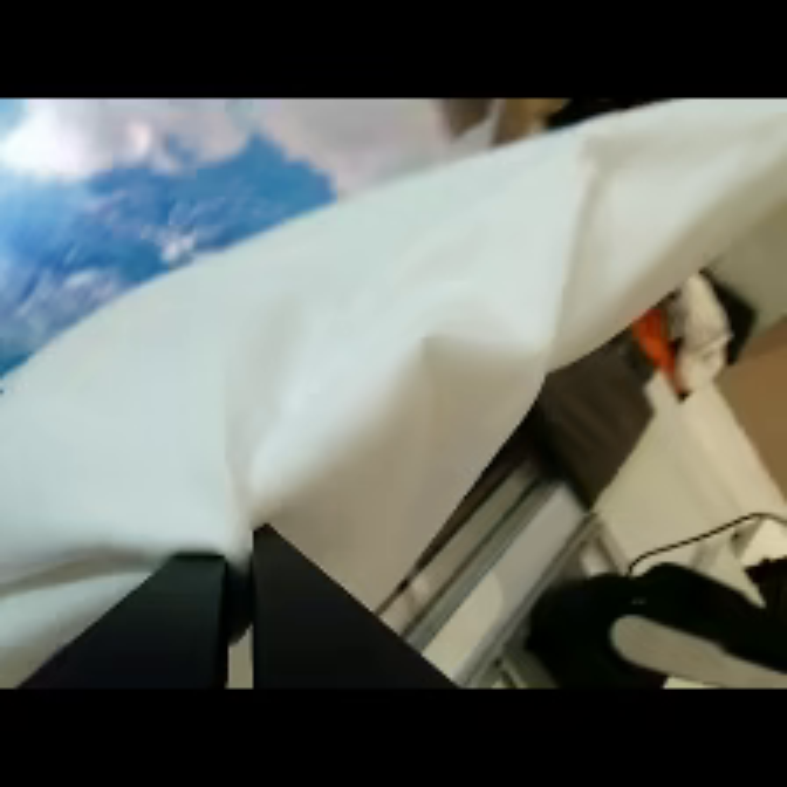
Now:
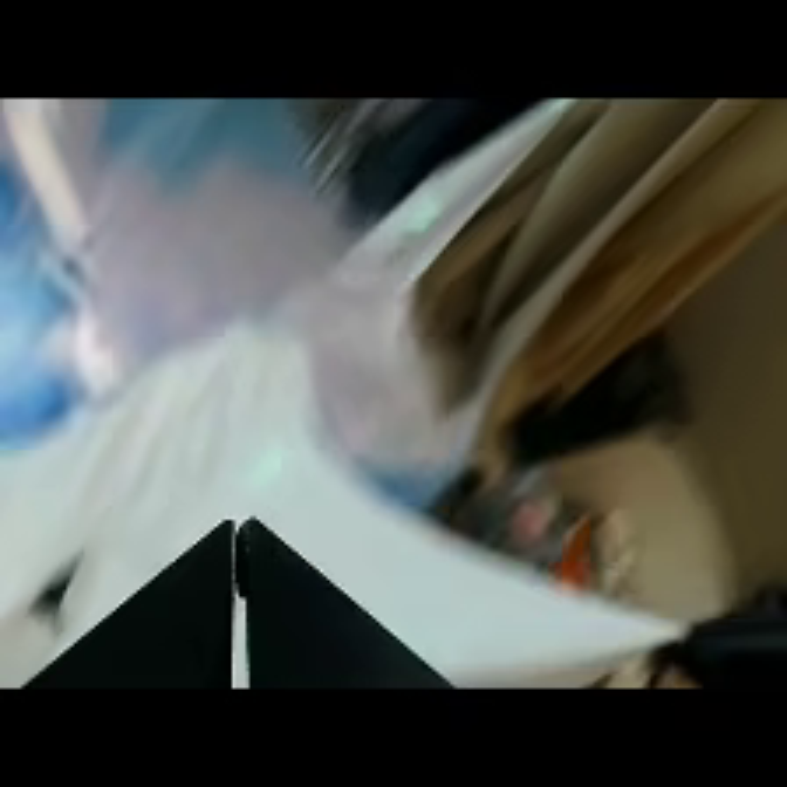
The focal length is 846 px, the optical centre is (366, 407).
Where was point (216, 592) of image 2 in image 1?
on the gripper
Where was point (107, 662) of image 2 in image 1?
on the gripper
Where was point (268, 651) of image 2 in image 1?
on the gripper
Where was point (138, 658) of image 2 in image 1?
on the gripper
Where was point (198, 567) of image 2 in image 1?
on the gripper
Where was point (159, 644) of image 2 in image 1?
on the gripper
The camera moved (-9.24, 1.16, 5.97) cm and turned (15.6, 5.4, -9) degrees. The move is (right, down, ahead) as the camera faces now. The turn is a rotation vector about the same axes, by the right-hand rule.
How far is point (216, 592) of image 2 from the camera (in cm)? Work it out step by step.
Same point in image 1: it moves with the camera, so can't triangulate
Depth by eye ≈ 12.7 cm
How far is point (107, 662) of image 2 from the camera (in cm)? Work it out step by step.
Same point in image 1: it moves with the camera, so can't triangulate
Depth by eye ≈ 10.3 cm
